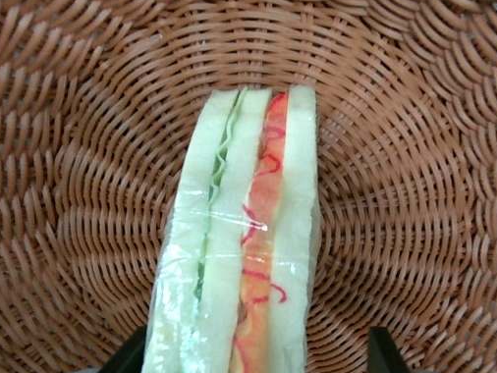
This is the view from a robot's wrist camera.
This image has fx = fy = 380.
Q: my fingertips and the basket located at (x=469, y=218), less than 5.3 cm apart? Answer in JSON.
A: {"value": false}
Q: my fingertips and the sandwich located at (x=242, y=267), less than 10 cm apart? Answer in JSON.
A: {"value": true}
